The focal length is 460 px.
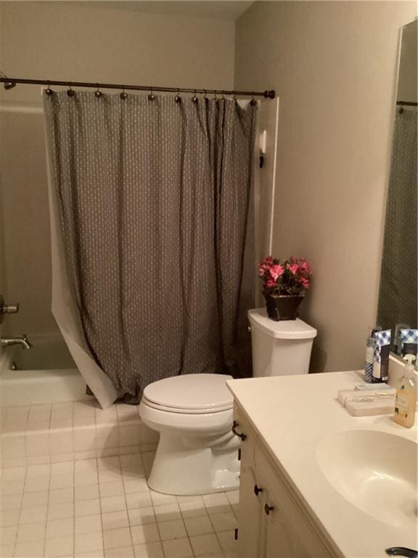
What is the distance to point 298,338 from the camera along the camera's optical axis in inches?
74.7

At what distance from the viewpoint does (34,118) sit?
2914mm

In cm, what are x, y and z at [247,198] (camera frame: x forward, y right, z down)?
(247, 20, -43)

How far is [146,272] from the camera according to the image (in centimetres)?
240

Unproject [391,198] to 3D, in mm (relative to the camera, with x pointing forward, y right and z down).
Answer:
(1501, 589, -259)

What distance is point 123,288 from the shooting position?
7.79ft

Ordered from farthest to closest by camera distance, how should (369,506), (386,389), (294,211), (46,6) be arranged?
(46,6)
(294,211)
(386,389)
(369,506)

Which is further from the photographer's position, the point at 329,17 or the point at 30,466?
the point at 30,466

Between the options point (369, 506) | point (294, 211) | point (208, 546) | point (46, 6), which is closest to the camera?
point (369, 506)

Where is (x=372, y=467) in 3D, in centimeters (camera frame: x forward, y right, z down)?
(118, 42, 48)

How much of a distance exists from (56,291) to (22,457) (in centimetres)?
81

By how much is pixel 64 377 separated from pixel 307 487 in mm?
1821

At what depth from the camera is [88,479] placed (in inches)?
86.0

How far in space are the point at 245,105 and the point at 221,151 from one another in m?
0.27

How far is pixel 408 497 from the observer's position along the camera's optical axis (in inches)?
43.0

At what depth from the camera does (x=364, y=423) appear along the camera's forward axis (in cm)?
122

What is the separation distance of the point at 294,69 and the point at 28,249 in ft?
6.51

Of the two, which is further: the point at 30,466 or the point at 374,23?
the point at 30,466

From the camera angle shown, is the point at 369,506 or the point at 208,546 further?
the point at 208,546

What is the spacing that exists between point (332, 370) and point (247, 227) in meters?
0.91

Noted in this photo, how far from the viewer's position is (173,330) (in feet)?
8.21

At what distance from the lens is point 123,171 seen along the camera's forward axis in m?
2.29

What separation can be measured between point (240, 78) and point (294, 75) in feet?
2.83
